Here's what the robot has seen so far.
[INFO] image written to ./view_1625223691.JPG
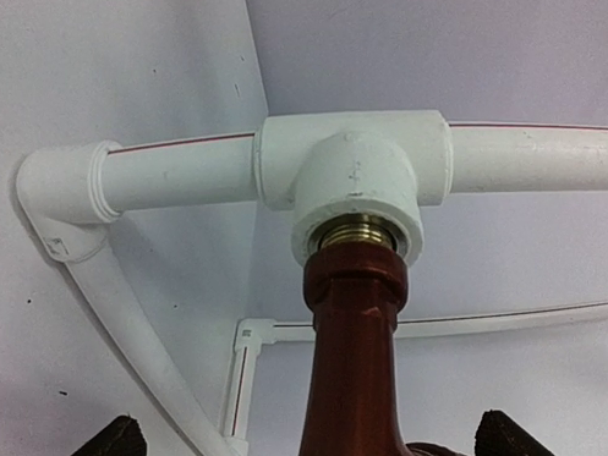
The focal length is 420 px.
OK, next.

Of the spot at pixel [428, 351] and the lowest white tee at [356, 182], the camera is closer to the lowest white tee at [356, 182].
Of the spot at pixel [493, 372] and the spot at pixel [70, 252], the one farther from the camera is the spot at pixel [493, 372].
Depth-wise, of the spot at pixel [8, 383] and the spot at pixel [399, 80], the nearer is the spot at pixel [8, 383].
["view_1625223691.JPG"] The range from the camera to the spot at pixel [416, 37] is 66.0 centimetres.
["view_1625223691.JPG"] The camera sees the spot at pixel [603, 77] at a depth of 68.3 centimetres.
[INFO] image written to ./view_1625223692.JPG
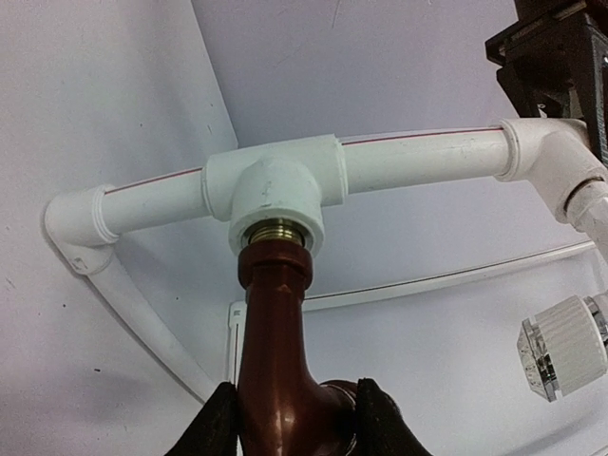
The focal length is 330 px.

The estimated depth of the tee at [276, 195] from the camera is 12.1 centimetres.
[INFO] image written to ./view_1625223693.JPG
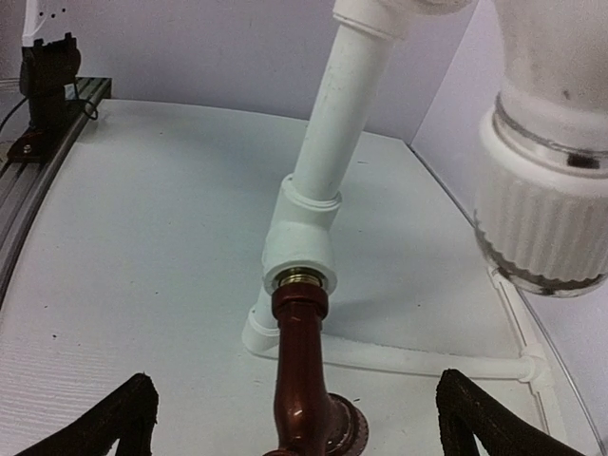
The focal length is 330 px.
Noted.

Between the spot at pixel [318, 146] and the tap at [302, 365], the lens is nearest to the tap at [302, 365].
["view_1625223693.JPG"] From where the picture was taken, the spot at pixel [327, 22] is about 57.3 centimetres away.
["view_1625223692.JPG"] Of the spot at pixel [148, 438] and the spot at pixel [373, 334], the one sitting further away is the spot at pixel [373, 334].
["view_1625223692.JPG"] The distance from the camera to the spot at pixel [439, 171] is 14.1 centimetres.
